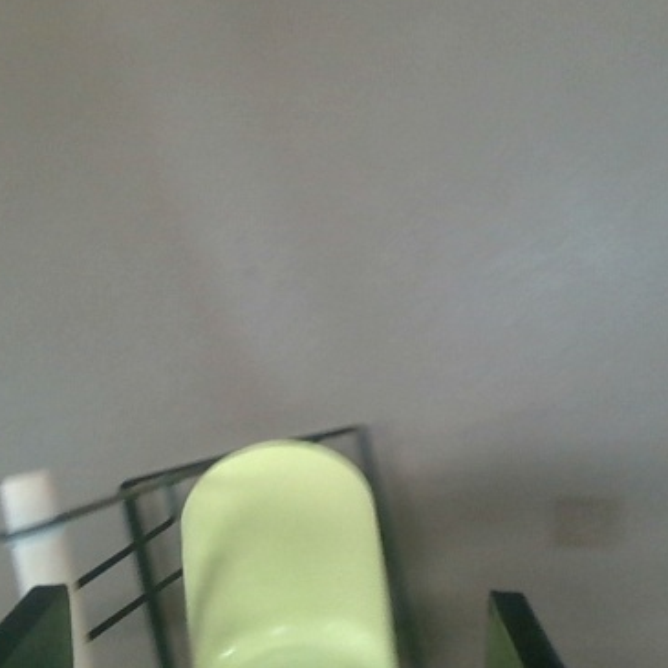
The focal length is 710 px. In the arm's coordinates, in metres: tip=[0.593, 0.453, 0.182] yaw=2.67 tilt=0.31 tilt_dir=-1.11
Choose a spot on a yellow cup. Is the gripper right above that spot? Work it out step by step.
Yellow cup: at (288, 599)
Going straight down, the gripper lands at: (302, 590)
Offset right in the image ≈ -0.004 m
Offset up in the image ≈ -0.002 m
Image right, in the arm's axes = (cos(yaw), sin(yaw)) = (cos(2.67), sin(2.67)) = (-0.891, 0.454)
Image up, in the arm's axes = (-sin(yaw), cos(yaw)) = (-0.454, -0.891)
Move = offset right * image right + offset up * image up = -0.004 * (-0.891, 0.454) + (-0.002) * (-0.454, -0.891) = (0.004, 0.000) m
Goal = tip + move = (0.593, 0.453) + (0.004, 0.000) = (0.597, 0.453) m
Length of the move = sqrt(0.004^2 + 0.000^2) = 0.004 m
Lined up (within 0.02 m)? 0.004 < 0.02, so yes
